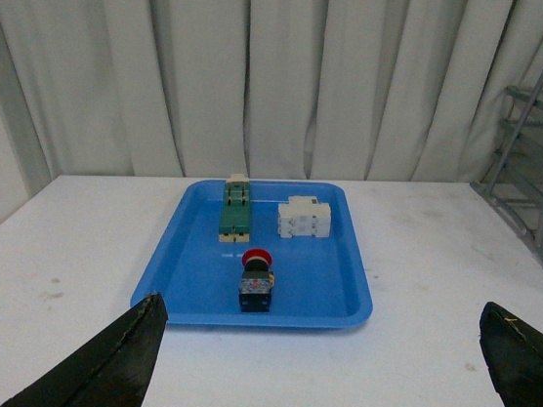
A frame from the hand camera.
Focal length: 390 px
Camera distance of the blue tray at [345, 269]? 49.6 centimetres.
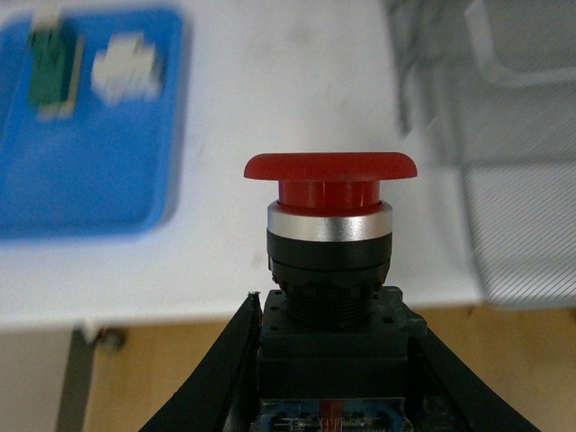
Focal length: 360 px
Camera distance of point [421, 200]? 40.3 centimetres.
